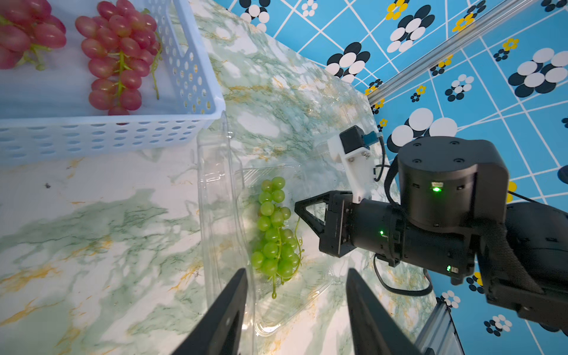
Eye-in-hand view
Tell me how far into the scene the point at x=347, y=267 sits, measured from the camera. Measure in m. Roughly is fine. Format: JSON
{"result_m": 0.39}

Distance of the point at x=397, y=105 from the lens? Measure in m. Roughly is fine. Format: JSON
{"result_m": 0.81}

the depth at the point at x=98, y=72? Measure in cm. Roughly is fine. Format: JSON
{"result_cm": 20}

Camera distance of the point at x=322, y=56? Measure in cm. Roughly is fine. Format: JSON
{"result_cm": 62}

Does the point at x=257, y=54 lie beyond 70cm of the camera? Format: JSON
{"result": false}

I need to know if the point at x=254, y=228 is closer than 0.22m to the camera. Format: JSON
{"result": false}

